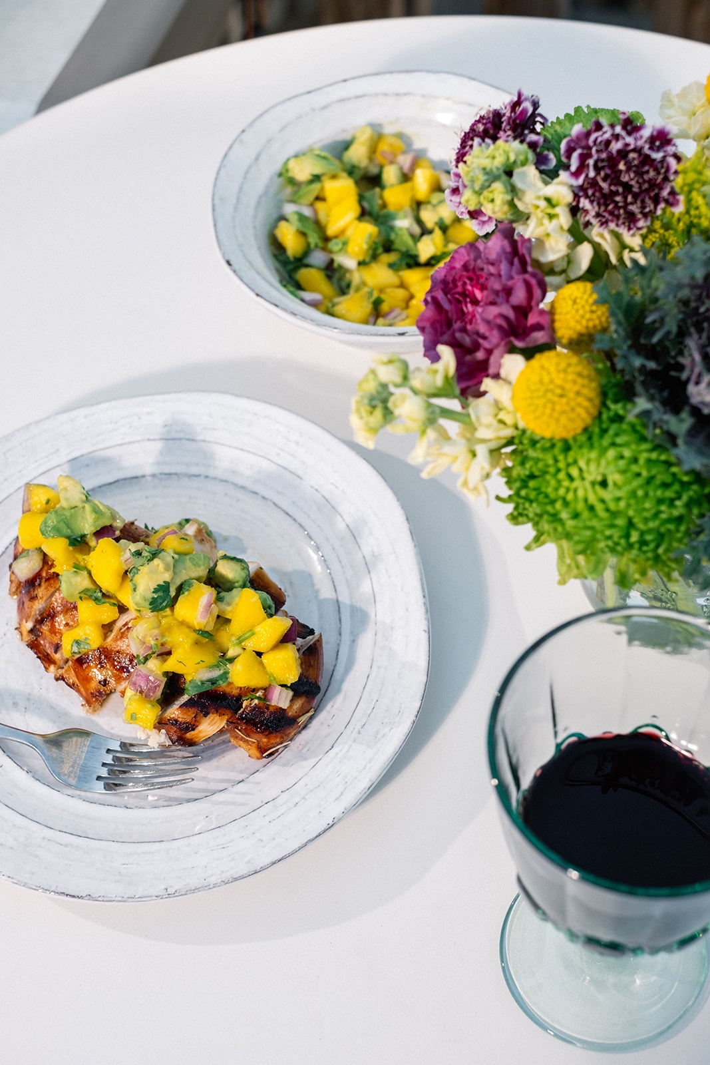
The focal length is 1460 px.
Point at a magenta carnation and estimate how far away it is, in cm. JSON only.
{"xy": [484, 307], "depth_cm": 67.1}
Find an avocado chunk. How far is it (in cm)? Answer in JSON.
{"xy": [76, 514], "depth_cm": 85.8}
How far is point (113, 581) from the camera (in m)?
0.850
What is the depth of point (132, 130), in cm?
117.7
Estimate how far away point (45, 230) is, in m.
1.118
